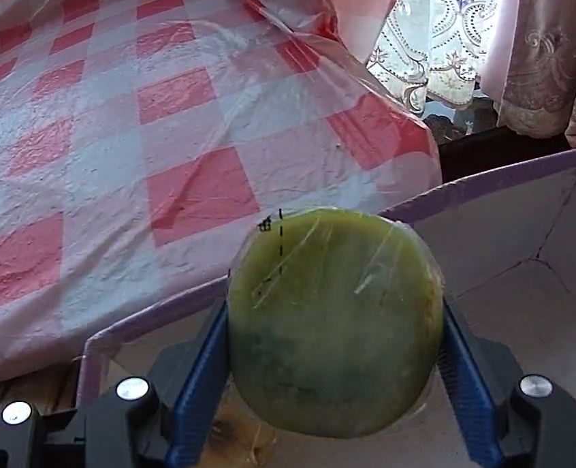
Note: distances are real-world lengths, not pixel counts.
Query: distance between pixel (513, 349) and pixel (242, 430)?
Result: Around 18.3 cm
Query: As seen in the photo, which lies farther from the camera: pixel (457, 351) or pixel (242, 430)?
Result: Pixel (242, 430)
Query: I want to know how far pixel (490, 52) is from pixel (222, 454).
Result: Around 111.1 cm
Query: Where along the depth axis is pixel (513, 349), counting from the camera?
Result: Around 24.9 cm
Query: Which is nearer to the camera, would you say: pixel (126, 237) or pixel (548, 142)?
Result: Pixel (126, 237)
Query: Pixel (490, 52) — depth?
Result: Around 94.7 cm
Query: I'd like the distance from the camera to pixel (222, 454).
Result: Around 20.7 cm
